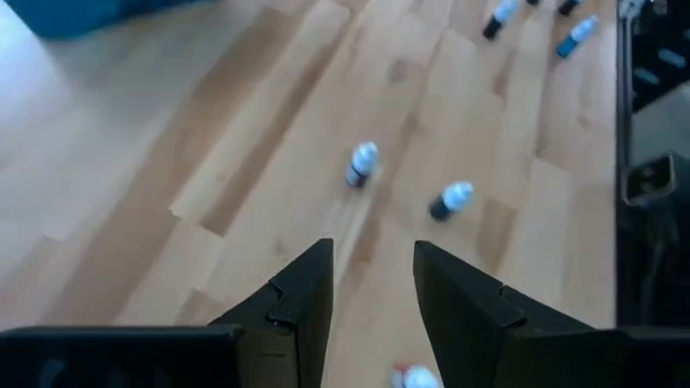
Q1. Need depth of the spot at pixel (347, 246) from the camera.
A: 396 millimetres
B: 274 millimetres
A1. B

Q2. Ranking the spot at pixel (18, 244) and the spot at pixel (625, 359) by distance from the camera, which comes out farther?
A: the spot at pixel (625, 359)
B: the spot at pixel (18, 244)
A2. B

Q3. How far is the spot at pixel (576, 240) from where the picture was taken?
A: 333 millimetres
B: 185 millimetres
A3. A

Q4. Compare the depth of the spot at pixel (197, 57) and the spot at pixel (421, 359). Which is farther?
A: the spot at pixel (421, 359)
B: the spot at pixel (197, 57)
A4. B

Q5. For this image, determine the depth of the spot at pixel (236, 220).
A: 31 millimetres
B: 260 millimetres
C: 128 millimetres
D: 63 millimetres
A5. B

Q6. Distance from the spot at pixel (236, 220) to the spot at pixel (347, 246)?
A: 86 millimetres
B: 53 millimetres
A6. A

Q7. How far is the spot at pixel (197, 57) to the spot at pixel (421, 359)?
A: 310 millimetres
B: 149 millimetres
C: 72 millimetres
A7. A

